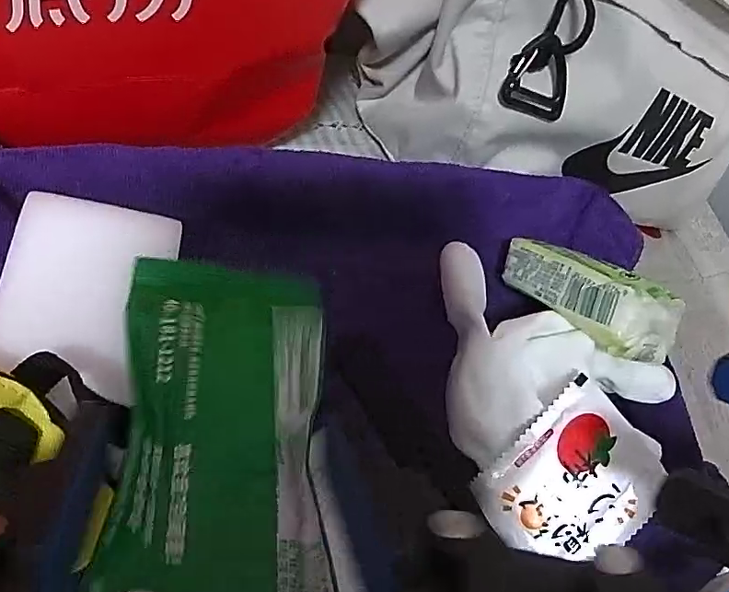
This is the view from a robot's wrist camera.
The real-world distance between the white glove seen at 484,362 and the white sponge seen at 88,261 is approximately 14.4 centimetres.
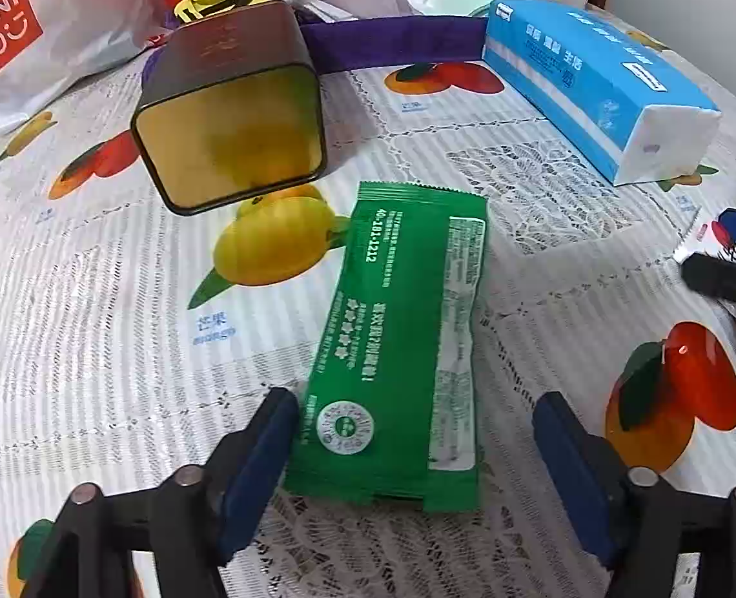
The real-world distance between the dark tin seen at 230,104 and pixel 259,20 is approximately 7.5 centimetres.
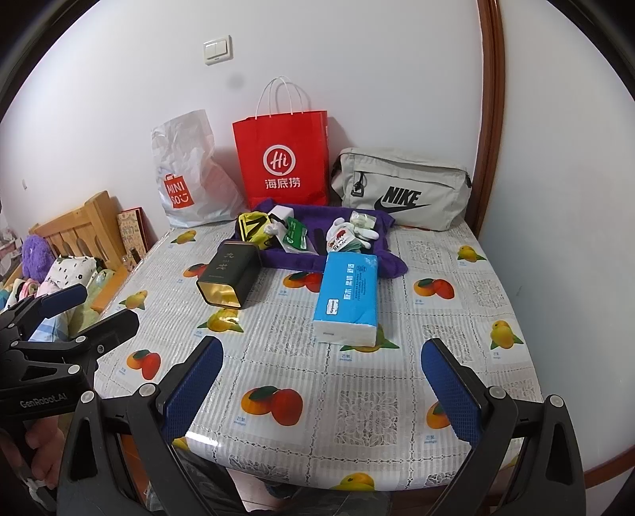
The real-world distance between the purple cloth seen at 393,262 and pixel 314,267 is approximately 15.2 centimetres.
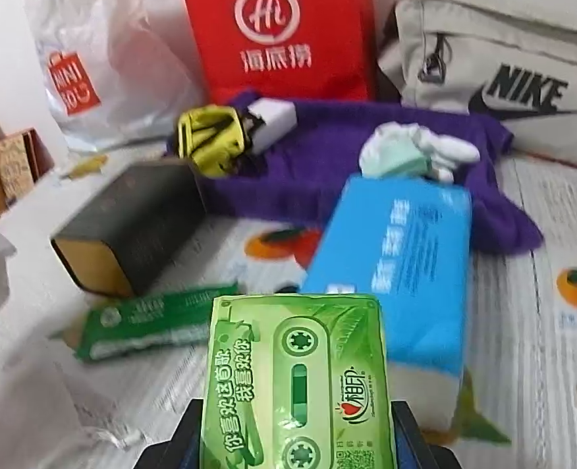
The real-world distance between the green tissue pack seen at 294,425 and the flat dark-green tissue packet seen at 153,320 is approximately 21.0 centimetres.
